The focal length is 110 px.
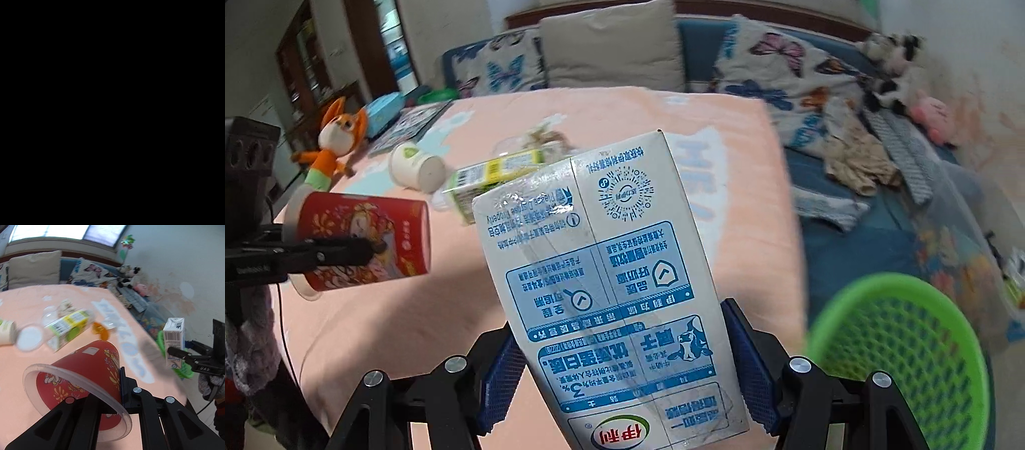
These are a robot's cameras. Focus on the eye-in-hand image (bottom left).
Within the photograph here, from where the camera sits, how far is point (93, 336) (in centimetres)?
29.6

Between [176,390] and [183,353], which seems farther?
[176,390]

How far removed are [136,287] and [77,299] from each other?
1040 millimetres

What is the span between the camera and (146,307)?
1058 millimetres

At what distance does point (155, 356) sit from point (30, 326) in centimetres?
40.2

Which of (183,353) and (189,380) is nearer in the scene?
(183,353)

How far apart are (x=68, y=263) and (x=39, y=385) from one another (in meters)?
1.244

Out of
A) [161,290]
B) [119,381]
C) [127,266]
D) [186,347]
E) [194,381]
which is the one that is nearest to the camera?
[119,381]

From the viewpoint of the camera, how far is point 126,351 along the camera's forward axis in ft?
1.005

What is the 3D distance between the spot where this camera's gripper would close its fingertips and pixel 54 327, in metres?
0.151

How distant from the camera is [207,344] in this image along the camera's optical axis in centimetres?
73.1

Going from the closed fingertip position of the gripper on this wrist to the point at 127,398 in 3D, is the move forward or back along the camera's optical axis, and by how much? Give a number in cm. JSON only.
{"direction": "back", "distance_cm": 5.8}

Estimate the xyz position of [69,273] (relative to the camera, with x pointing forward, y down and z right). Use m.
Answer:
(0.960, -0.713, -0.483)

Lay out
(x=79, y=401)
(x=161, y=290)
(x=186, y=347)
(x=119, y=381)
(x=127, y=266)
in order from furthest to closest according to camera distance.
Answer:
(x=127, y=266) → (x=161, y=290) → (x=186, y=347) → (x=119, y=381) → (x=79, y=401)

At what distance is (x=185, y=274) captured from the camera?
797 millimetres

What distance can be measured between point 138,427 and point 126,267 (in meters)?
1.592

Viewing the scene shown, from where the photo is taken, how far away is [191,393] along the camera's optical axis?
0.845 metres

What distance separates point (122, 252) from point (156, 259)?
580mm

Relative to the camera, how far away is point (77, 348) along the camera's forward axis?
248 mm

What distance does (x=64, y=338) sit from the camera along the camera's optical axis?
214 mm

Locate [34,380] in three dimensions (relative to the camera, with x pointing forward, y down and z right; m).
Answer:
(0.077, 0.040, -0.076)

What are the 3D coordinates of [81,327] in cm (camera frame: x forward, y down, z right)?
(25.9, -2.5, -7.8)

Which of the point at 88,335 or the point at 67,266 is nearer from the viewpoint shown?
the point at 88,335

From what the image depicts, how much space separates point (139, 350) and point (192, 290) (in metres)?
1.015

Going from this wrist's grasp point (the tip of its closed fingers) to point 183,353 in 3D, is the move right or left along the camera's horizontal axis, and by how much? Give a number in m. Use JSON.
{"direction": "right", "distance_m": 0.133}

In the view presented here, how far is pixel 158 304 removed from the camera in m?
1.103

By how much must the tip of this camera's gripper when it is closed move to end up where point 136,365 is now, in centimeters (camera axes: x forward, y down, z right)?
(15.4, 3.7, 6.0)
